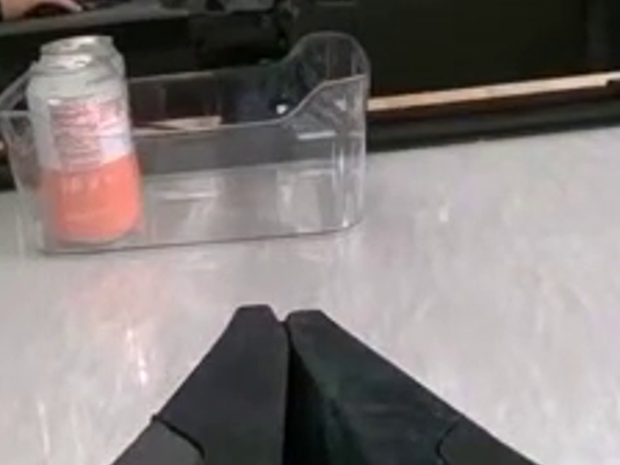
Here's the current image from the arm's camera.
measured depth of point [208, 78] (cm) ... 72
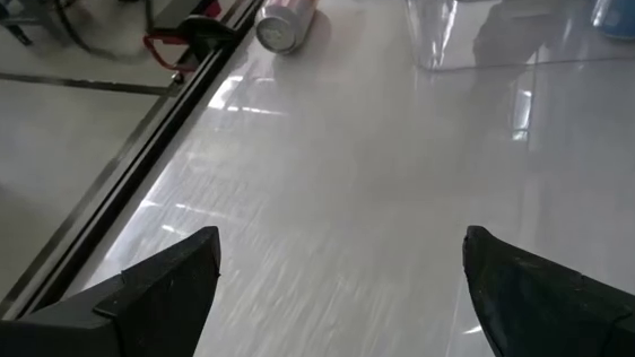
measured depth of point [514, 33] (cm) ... 41
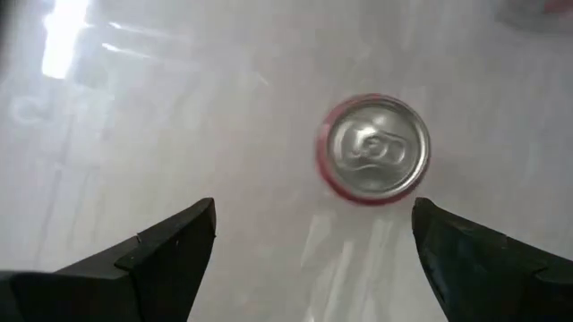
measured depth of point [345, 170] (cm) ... 28
